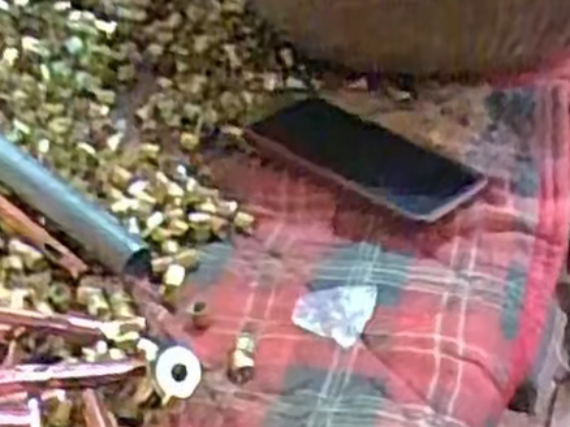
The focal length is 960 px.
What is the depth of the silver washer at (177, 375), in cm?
49.0
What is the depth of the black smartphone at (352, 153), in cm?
64.4
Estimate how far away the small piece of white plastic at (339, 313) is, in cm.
54.4
